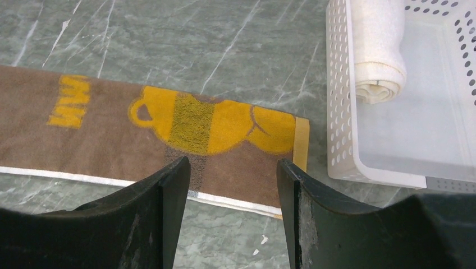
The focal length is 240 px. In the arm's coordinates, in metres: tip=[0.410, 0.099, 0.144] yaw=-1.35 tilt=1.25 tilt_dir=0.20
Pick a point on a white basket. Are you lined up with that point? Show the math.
White basket: pixel (402, 140)
Spot straight below the gripper: (230, 193)
Gap right in the picture ≈ 0.219 m
Gap up in the picture ≈ 0.069 m
Picture right, in the arm's axes = (cos(yaw), sin(yaw)) = (cos(-1.35), sin(-1.35)) = (0.219, -0.976)
Picture up, in the arm's axes = (-sin(yaw), cos(yaw)) = (0.976, 0.219)
Move = gap right · picture right + gap up · picture up = 0.219 · (0.219, -0.976) + 0.069 · (0.976, 0.219) = (0.115, -0.199) m
New position = tip + move = (0.410, 0.099) + (0.115, -0.199) = (0.525, -0.100) m
Distance to move = √(0.115² + (-0.199)²) = 0.230 m
Lined up (within 0.02 m)? 0.230 ≥ 0.02, so no
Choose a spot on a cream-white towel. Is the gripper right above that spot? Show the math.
Cream-white towel: pixel (377, 15)
Spot straight below the gripper: (230, 193)
Gap right in the picture ≈ 0.175 m
Gap up in the picture ≈ 0.206 m
Picture right, in the arm's axes = (cos(yaw), sin(yaw)) = (cos(-1.35), sin(-1.35)) = (0.219, -0.976)
Picture up, in the arm's axes = (-sin(yaw), cos(yaw)) = (0.976, 0.219)
Move = gap right · picture right + gap up · picture up = 0.175 · (0.219, -0.976) + 0.206 · (0.976, 0.219) = (0.239, -0.126) m
New position = tip + move = (0.410, 0.099) + (0.239, -0.126) = (0.649, -0.027) m
Distance to move = √(0.239² + (-0.126)²) = 0.270 m
Lined up (within 0.02 m)? 0.270 ≥ 0.02, so no
